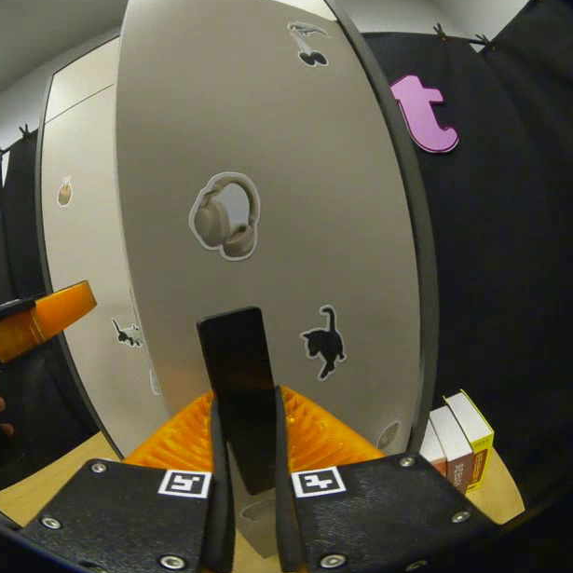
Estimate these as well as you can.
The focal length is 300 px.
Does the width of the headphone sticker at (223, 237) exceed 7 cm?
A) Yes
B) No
B) No

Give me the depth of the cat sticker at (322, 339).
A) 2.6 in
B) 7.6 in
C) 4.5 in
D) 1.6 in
B) 7.6 in

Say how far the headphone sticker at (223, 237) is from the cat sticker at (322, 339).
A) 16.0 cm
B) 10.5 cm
B) 10.5 cm

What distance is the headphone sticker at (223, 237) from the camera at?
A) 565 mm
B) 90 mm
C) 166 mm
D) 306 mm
C) 166 mm

